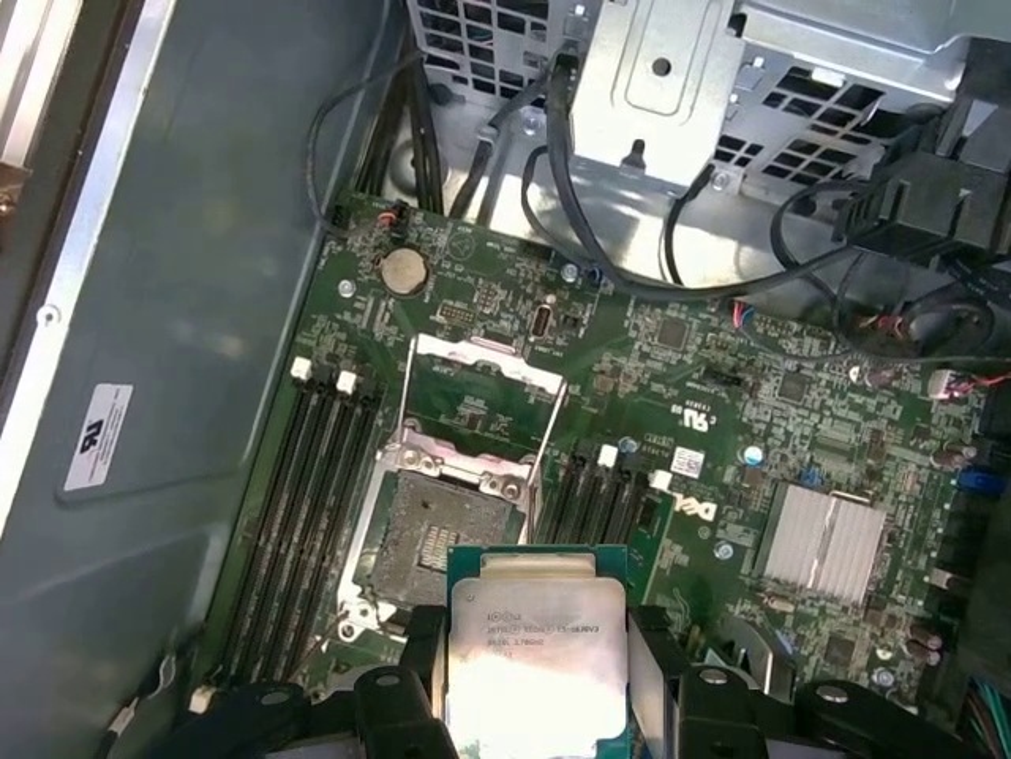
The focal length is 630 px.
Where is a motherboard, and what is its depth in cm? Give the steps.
Position in the image: (774, 490)
Edges: (265, 431), (917, 623)
Span in the image = √((917 − 265)² + (623 − 431)²) = 680 px
Real span ≈ 30.1 cm
Depth = focal length × real span ÷ span in the image = 630 × 30.1 ÷ 680 = 27.9 cm
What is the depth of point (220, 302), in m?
0.213
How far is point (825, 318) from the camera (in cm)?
28.9
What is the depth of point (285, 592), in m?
0.275
